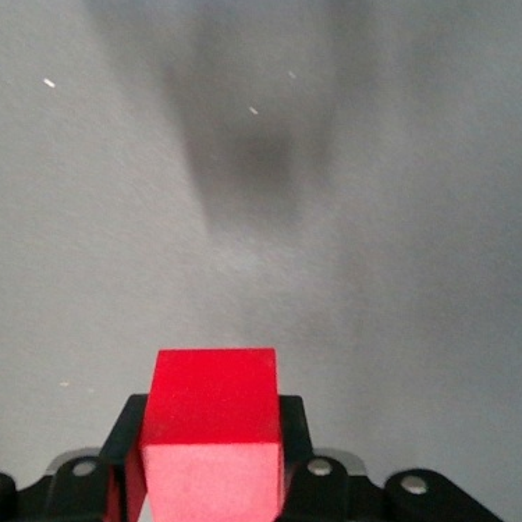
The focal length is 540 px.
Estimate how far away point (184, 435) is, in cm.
13.1
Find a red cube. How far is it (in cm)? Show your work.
Pixel: (212, 423)
Edge pixels: (141, 439), (280, 437)
Size in the image = √((280 − 141)² + (439 − 437)²) = 139 px
True size ≈ 3.4 cm
Depth = focal length × true size ÷ size in the image = 540 × 3.4 ÷ 139 = 13.2 cm
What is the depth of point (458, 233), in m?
0.21
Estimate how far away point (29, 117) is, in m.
0.19
